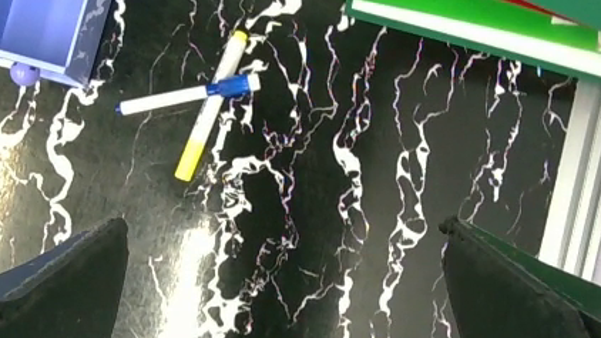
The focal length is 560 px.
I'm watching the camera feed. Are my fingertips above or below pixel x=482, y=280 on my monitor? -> above
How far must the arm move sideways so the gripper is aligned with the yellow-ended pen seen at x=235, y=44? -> left: 0.038 m
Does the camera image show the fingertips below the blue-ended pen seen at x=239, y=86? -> yes
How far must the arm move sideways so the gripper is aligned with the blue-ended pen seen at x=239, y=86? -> left: 0.033 m
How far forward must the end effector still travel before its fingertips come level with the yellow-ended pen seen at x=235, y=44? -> 0.265 m
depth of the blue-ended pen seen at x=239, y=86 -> 0.417 m
